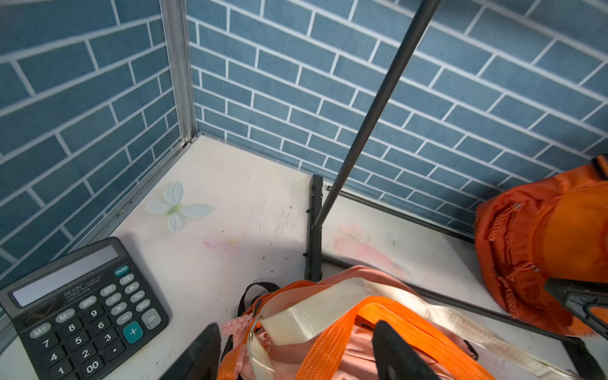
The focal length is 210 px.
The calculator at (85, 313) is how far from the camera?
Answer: ~0.255 metres
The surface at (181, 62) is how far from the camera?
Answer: ~0.423 metres
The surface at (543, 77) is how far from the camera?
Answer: ~0.361 metres
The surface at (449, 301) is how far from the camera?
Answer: ~0.433 metres
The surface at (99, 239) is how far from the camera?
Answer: ~0.327 metres
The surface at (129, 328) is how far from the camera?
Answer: ~0.264 metres
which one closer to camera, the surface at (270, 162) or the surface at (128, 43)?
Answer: The surface at (128, 43)
